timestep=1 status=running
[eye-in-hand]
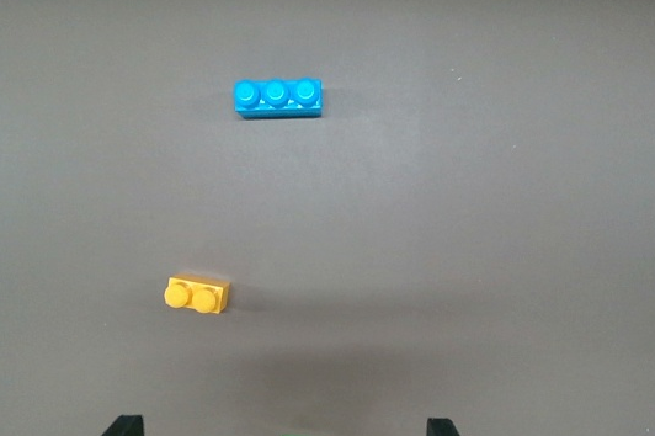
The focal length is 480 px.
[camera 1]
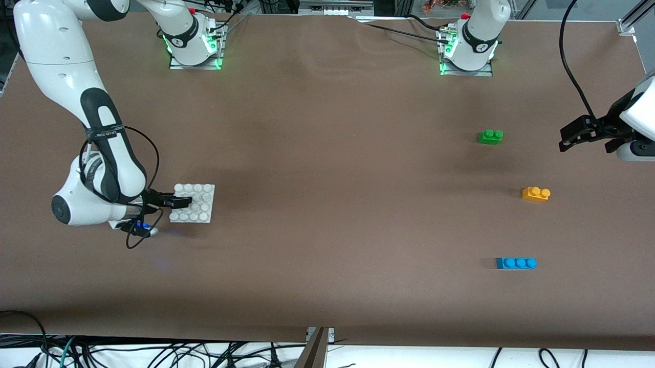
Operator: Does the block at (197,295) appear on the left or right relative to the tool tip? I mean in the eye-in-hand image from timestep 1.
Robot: Left
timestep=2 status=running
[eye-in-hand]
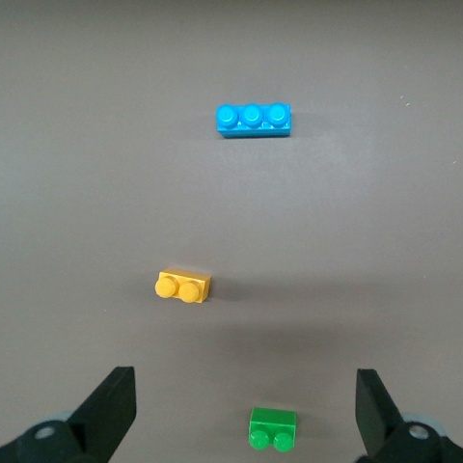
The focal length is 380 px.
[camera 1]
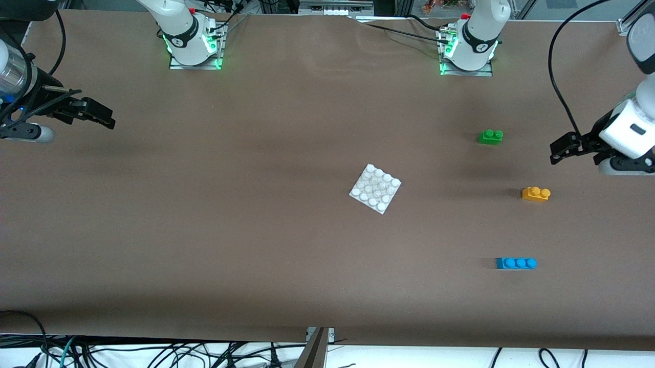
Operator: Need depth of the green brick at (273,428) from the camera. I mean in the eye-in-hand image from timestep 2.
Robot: 499 mm
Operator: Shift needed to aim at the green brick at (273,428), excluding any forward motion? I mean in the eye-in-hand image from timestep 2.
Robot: Right: 13 mm; down: 225 mm
